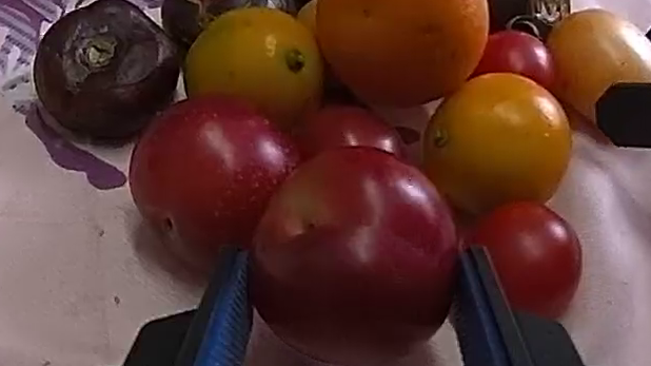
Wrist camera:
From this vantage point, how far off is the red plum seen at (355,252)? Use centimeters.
10.7 cm.
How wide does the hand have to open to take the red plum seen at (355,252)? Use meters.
0.037 m.
